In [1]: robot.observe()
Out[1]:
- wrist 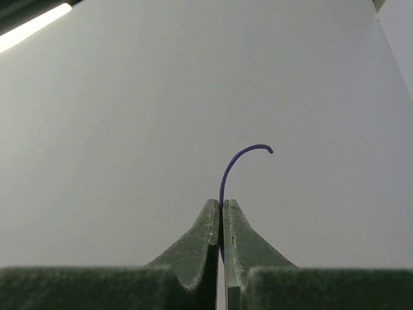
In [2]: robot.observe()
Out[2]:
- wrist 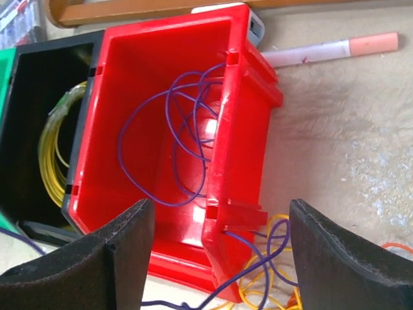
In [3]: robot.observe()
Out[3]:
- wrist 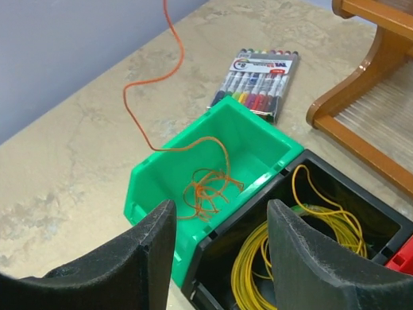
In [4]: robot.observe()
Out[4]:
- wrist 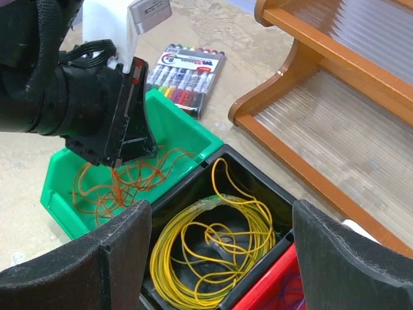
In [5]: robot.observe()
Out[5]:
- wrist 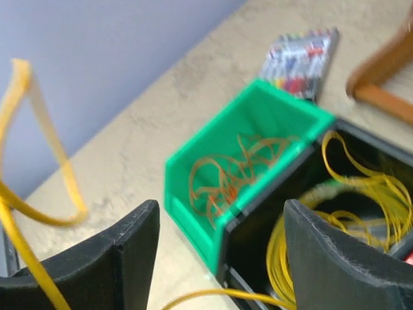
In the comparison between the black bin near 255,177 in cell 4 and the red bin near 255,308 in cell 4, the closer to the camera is the red bin.
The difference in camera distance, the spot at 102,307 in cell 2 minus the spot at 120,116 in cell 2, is -19 centimetres.
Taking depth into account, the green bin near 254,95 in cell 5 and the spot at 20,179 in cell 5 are 52 centimetres apart.
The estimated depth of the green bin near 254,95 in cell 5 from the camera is 39 centimetres.
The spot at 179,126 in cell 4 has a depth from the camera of 41 centimetres.
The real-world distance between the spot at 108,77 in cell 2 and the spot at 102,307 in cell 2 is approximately 20 centimetres.
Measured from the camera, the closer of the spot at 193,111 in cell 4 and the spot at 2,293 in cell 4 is the spot at 2,293 in cell 4.
